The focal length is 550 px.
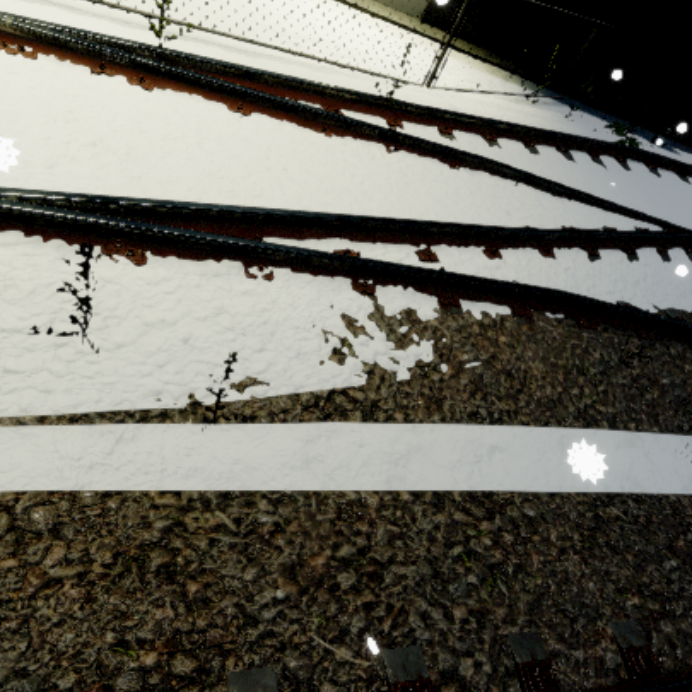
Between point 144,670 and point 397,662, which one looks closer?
point 144,670

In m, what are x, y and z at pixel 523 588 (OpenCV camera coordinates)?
(0.97, 1.31, 2.94)

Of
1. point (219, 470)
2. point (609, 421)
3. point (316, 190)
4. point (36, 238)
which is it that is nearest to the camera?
point (219, 470)

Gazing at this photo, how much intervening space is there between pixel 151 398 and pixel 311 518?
3.40 ft

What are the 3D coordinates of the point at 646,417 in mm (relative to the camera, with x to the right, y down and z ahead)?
(2546, 609, 4367)

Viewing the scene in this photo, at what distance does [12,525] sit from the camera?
8.13ft

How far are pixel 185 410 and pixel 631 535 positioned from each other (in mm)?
2893

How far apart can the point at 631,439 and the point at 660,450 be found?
0.30 metres

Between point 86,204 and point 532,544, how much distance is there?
326cm

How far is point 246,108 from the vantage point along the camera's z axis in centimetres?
496

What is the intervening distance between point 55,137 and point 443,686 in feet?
13.1

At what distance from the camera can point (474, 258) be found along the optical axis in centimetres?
466

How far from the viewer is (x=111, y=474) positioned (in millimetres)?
2770

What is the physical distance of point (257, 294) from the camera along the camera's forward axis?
11.7 ft

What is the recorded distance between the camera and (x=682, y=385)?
15.7 feet

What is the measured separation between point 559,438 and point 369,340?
5.24 ft

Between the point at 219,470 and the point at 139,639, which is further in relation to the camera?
the point at 219,470

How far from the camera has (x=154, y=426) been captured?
9.78 ft

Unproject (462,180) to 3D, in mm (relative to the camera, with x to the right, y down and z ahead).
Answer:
(1251, -1771, 5618)

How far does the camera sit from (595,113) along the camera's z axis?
10.3 metres

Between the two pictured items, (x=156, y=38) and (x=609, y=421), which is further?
(x=156, y=38)

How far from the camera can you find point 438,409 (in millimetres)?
3649

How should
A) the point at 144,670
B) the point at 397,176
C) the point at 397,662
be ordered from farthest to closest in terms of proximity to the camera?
1. the point at 397,176
2. the point at 397,662
3. the point at 144,670
